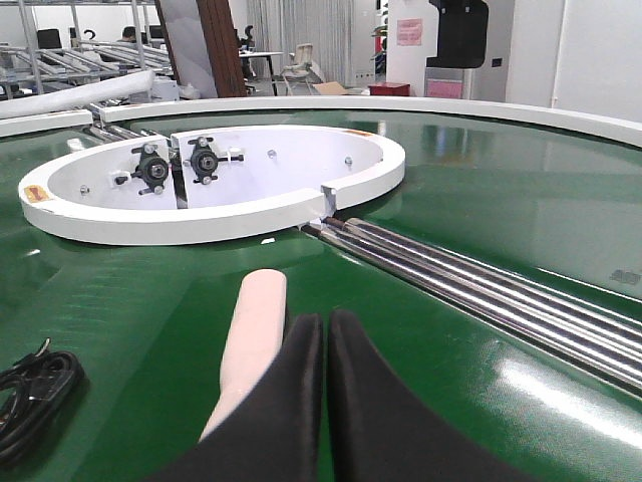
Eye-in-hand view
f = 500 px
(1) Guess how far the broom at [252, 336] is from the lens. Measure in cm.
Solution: Approximately 33.4 centimeters.
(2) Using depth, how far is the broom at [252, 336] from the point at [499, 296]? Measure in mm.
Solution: The distance is about 265 millimeters.
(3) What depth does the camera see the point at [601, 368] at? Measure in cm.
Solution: 38.0 centimeters from the camera.
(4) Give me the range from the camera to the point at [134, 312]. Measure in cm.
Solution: Somewhere near 47.8 centimeters.
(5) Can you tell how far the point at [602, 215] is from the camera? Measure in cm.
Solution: The camera is 67.7 centimeters from the point at [602, 215].
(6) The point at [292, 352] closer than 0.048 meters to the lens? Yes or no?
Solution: No
